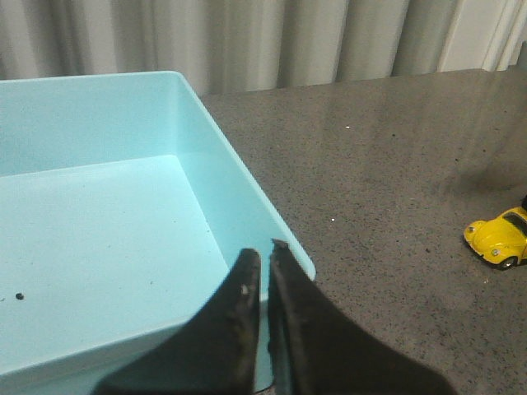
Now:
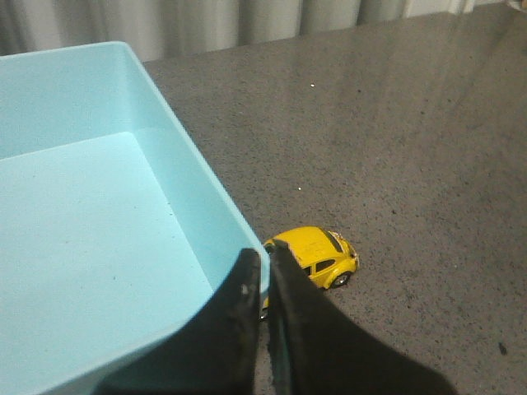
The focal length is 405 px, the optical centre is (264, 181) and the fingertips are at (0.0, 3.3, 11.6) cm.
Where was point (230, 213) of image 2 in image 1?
[276, 228]
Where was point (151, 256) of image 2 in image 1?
[188, 266]
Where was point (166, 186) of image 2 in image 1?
[205, 205]
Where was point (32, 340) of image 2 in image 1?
[71, 330]
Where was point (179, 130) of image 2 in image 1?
[228, 149]
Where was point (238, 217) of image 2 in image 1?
[285, 231]
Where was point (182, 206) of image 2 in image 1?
[220, 223]
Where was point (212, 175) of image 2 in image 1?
[259, 190]
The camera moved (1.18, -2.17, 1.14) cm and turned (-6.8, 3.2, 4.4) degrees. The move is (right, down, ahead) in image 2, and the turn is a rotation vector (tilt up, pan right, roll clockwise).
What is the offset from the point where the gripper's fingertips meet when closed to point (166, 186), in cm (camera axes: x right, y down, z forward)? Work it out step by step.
Match in image 1: (205, 205)
Lens distortion: small
Without the rotation = (205, 205) rotated by (6.8, -3.2, -4.4) degrees = (182, 162)
Shift in y = 162 - 186 = -24 px
Pixels from centre = 162 - 181 = -19 px
Depth = (focal length × move down - pixels from centre × move ahead) / shift = (405 × (-2.17) - (-19) × 1.14) / (-24) = (-878.85 - (-21.66)) / (-24) = -857.19 / (-24) = 35.7 cm
Right of the camera = (x - centre x) × depth / focal length = (166 - 264) × 35.7 / 405 = -8.6 cm
Down from the camera = (y - centre y) × depth / focal length = (186 - 181) × 35.7 / 405 = 0.4 cm
From the fingertips = (right, down, depth) - fingertips = (-8.6, 0.4, 35.7) - (0.0, 3.3, 11.6) = (-8.6, -2.9, 24.1) cm
Between the fingers? no
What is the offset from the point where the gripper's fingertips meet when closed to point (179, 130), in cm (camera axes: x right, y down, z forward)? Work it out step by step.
Match in image 1: (228, 149)
Lens distortion: small
Without the rotation = (228, 149) rotated by (6.8, -3.2, -4.4) degrees = (200, 103)
Shift in y = 103 - 130 = -27 px
Pixels from centre = 103 - 181 = -78 px
Depth = (focal length × move down - pixels from centre × move ahead) / shift = (405 × (-2.17) - (-78) × 1.14) / (-27) = (-878.85 - (-88.92)) / (-27) = -789.93 / (-27) = 29.3 cm
Right of the camera = (x - centre x) × depth / focal length = (179 - 264) × 29.3 / 405 = -6.1 cm
Down from the camera = (y - centre y) × depth / focal length = (130 - 181) × 29.3 / 405 = -3.7 cm
From the fingertips = (right, down, depth) - fingertips = (-6.1, -3.7, 29.3) - (0.0, 3.3, 11.6) = (-6.1, -7.0, 17.7) cm
Between the fingers? no
